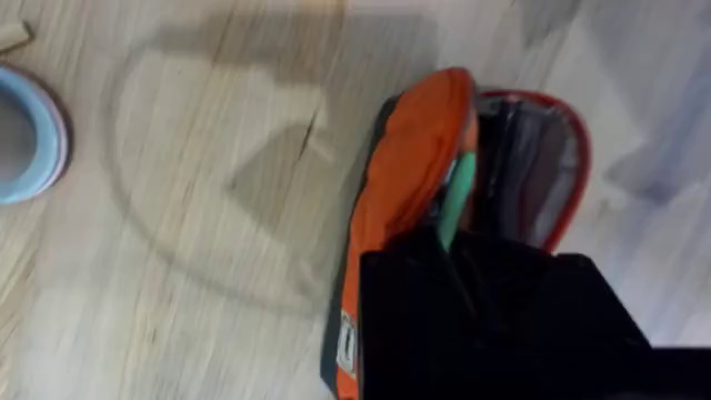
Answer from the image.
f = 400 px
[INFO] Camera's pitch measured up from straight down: 13°
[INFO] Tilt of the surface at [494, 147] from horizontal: 34°
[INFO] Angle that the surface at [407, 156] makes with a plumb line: 13°
